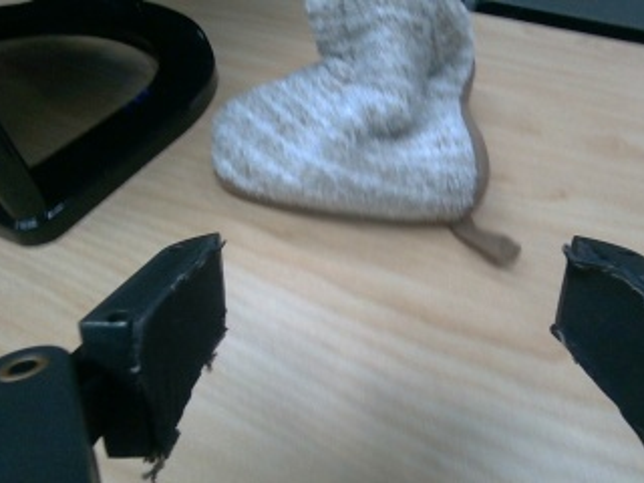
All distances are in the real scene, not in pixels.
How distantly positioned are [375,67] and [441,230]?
0.285ft

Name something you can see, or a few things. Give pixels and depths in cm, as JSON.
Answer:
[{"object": "knitted beige mitt", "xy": [363, 129], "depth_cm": 20.1}]

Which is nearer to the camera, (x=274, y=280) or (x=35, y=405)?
(x=35, y=405)

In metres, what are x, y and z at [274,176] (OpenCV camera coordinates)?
(-0.021, -0.030, 0.203)

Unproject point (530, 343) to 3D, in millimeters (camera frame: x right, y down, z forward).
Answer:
(85, 42, 173)

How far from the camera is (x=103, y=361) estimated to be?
66mm

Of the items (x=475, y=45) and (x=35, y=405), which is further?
(x=475, y=45)

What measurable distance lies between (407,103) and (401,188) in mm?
45

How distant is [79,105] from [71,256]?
139 millimetres

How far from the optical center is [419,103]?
0.220m

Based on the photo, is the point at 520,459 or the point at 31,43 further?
the point at 31,43

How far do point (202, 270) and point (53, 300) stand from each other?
137mm

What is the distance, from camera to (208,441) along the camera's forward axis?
0.150m

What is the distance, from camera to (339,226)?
0.220 meters

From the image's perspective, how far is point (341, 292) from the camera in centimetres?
19.2

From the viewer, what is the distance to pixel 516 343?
173 mm

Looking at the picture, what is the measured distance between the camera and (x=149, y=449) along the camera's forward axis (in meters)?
0.072

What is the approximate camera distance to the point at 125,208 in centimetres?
23.0
